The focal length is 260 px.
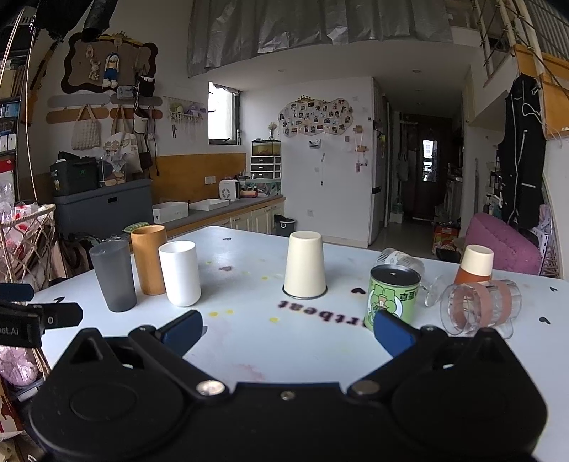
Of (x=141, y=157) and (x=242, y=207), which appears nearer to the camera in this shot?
(x=141, y=157)

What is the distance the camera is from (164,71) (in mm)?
1917

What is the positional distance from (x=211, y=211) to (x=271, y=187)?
3.366ft

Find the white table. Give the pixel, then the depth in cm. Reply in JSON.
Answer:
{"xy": [249, 340], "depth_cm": 33.6}

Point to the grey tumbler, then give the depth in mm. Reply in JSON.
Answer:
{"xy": [113, 275], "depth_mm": 354}

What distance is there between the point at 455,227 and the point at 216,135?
2.897m

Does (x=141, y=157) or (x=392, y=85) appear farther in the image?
(x=392, y=85)

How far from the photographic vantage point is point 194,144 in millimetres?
2495

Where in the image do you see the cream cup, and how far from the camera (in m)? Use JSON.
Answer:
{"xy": [305, 263], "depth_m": 0.432}

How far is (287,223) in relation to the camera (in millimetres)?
3048

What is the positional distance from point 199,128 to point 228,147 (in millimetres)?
509

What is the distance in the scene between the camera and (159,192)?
220.9 centimetres

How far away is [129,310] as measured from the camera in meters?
0.384

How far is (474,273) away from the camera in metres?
0.359

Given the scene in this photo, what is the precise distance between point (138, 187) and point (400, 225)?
350.0 centimetres

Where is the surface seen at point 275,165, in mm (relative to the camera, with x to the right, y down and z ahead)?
(-183, -963, 3015)

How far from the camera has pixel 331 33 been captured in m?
1.511

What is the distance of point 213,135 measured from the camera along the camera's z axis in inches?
109.97

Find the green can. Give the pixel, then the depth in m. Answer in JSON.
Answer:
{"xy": [393, 297], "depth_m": 0.316}

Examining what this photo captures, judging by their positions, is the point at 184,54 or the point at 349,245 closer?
the point at 184,54

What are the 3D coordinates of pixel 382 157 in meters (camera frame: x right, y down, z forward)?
(1.131, -1.096, 2.986)
